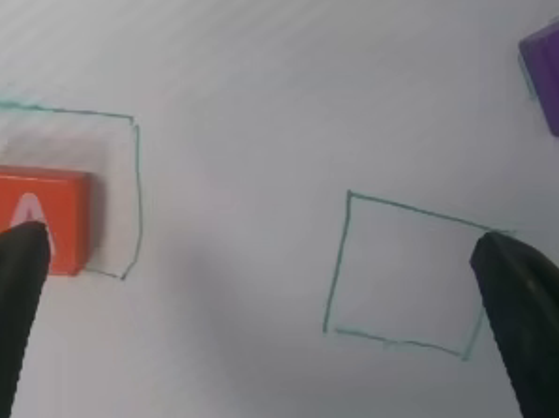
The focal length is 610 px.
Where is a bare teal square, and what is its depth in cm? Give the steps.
Pixel: (406, 274)
Edges: (397, 343), (424, 210)
Size in the image = √((424 − 397)² + (343 − 210)²) = 136 px
Real size ≈ 4.4 cm
Depth = focal length × real size / size in the image = 610 × 4.4 / 136 = 19.7 cm
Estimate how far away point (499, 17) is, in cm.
17.0
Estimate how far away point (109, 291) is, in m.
0.197
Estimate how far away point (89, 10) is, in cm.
17.3
